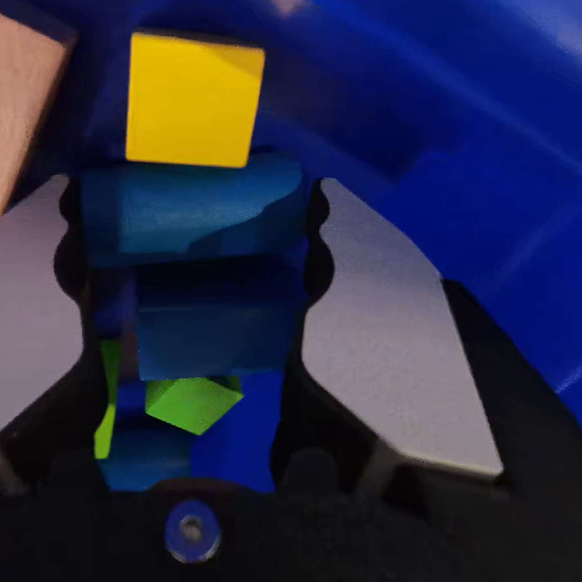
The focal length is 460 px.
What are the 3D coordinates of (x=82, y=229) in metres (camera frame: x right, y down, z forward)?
(-0.056, -0.017, 0.112)

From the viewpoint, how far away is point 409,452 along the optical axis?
0.228ft

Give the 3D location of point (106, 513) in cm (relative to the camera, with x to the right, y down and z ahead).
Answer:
(-2.1, 2.4, 5.2)

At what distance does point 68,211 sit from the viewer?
10.2 centimetres

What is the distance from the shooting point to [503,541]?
0.209 ft

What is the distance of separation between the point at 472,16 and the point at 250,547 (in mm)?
57

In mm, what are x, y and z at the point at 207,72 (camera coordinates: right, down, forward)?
(-19, -51, 96)

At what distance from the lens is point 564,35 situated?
4.1 cm

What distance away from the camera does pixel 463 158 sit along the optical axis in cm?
14.4

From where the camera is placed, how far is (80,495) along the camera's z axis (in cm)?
5.3

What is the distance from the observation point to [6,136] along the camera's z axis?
9.0cm

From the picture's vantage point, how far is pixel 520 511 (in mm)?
67

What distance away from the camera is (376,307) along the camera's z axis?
0.090m
